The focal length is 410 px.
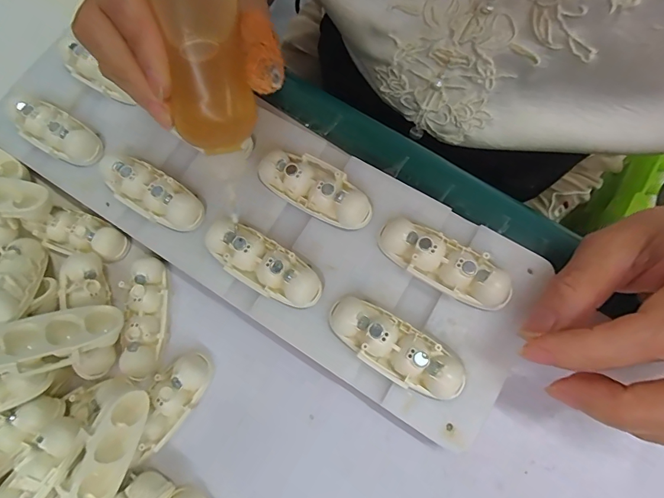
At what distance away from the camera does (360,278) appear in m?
0.206

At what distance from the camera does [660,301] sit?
0.154 meters

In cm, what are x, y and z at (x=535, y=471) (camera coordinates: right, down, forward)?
(9.1, 10.0, 20.2)

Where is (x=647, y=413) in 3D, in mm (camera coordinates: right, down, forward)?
(101, 52, 146)

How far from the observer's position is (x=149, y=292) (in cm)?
21.2

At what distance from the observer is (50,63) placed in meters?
0.239

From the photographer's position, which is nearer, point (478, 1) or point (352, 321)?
point (352, 321)

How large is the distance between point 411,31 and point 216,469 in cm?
26.0

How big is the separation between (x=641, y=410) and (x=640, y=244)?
0.071 metres

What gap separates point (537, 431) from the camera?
0.204m

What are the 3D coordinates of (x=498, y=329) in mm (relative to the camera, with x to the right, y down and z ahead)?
(75, 36, 199)

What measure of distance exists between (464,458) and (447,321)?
6.3 cm

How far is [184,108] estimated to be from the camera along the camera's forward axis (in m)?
0.157

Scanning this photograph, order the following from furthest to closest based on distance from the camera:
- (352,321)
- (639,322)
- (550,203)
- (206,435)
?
(550,203), (206,435), (352,321), (639,322)

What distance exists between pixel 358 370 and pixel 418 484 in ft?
0.197

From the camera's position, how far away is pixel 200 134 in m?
0.164

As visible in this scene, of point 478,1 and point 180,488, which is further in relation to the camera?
point 478,1

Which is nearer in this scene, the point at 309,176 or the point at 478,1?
the point at 309,176

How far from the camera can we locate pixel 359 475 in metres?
0.202

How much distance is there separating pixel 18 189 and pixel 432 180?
229 millimetres

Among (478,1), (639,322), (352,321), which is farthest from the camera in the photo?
(478,1)

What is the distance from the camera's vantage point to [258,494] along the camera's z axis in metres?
0.202

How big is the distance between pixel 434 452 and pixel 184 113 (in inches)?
7.41
